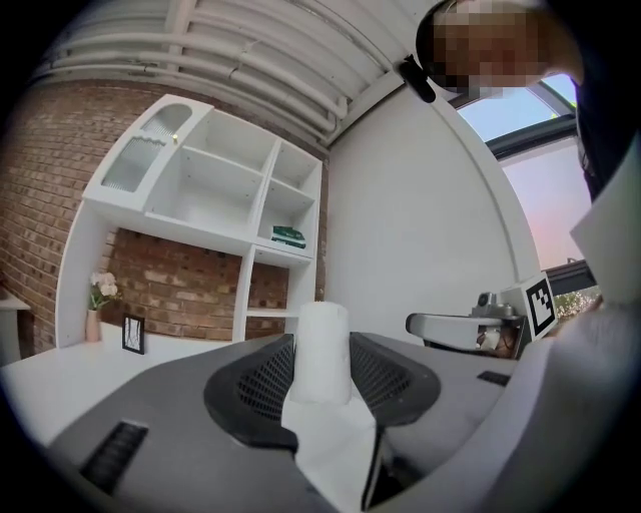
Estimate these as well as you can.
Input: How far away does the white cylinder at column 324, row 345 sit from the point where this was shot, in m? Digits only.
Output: 0.100
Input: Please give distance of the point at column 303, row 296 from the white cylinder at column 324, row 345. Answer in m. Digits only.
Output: 0.631
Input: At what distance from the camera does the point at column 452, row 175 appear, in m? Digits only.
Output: 0.547
